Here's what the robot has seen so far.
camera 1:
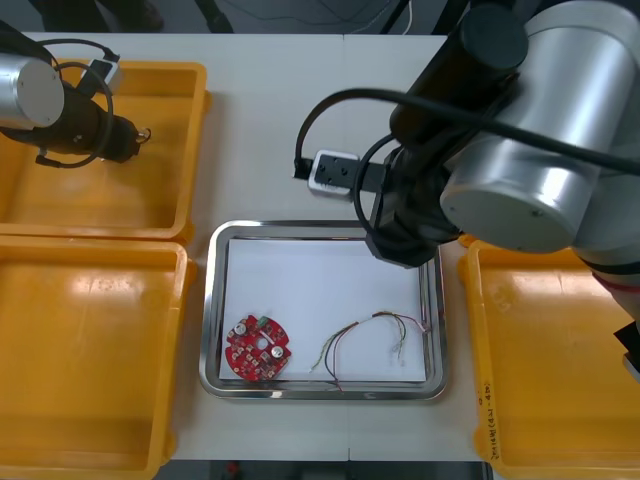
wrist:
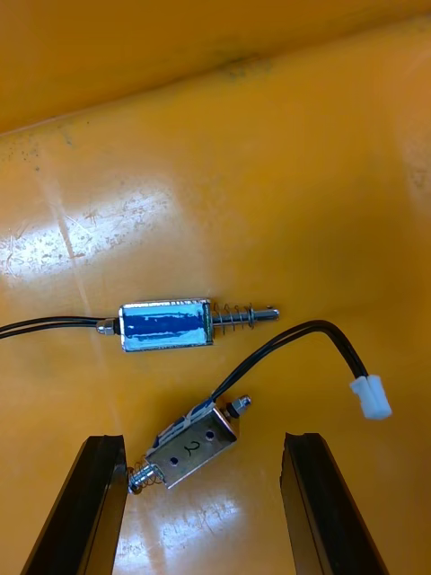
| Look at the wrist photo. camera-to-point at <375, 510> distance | 13.1 cm. |
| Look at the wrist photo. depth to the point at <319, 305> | 12.7 cm. |
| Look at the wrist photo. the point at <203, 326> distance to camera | 11.8 cm. |
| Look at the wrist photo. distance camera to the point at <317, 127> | 12.3 cm. |
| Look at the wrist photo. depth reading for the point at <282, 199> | 12.5 cm. |
